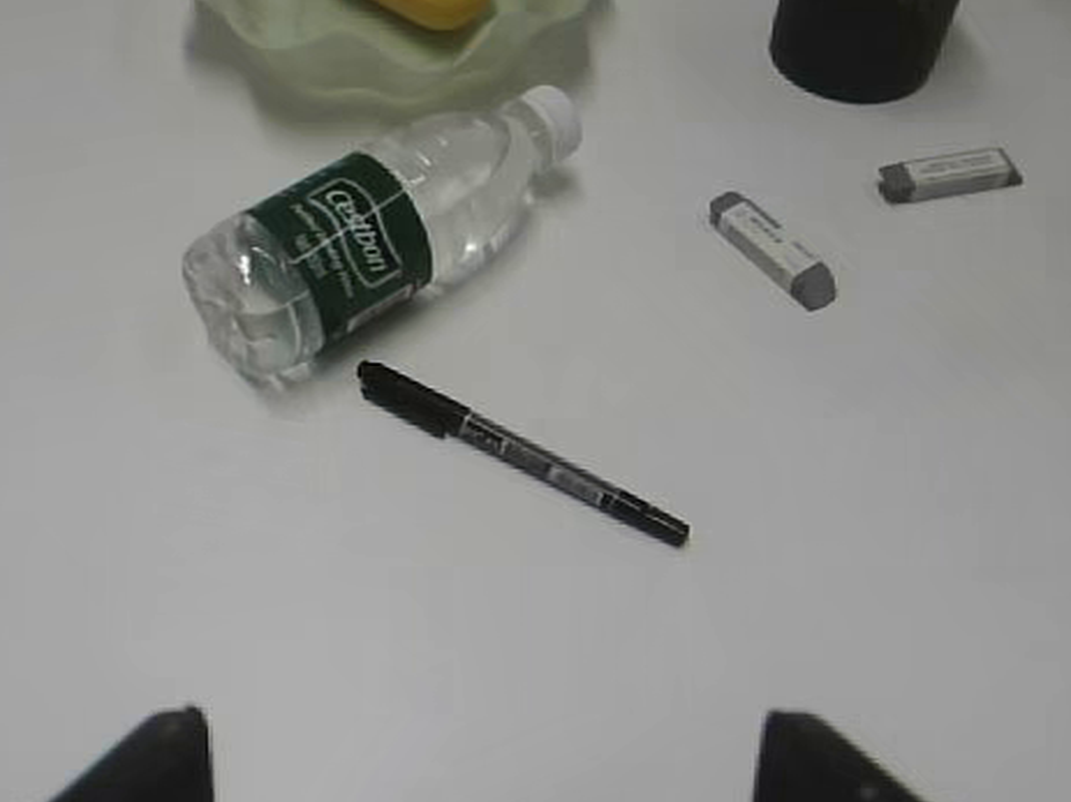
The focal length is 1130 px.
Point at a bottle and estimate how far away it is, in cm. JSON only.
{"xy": [410, 216], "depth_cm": 42.7}
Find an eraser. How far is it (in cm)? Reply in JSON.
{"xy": [743, 223], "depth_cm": 47.7}
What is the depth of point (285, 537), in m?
0.406
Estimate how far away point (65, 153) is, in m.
0.520
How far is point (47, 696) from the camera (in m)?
0.372
